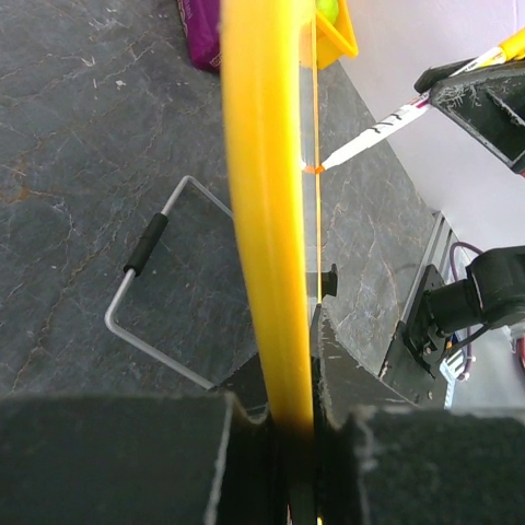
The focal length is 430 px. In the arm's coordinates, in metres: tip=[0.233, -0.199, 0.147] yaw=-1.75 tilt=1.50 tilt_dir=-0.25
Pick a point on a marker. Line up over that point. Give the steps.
Marker: at (421, 104)
Where the gripper would land: (117, 405)
Offset right in the image ≈ 0.066 m
Offset up in the image ≈ 0.154 m
Image right, in the arm's axes = (cos(yaw), sin(yaw)) = (cos(-1.75), sin(-1.75)) = (-0.178, -0.984)
Image up, in the arm's axes = (-sin(yaw), cos(yaw)) = (0.984, -0.178)
Move = offset right × image right + offset up × image up = 0.066 × (-0.178, -0.984) + 0.154 × (0.984, -0.178) = (0.140, -0.092) m
Target = tip + move = (0.233, -0.199) + (0.140, -0.092) = (0.373, -0.291) m
Length of the move = √(0.140² + (-0.092)²) = 0.168 m
Lined up before the move (within 0.02 m)? 0.168 ≥ 0.02, so no
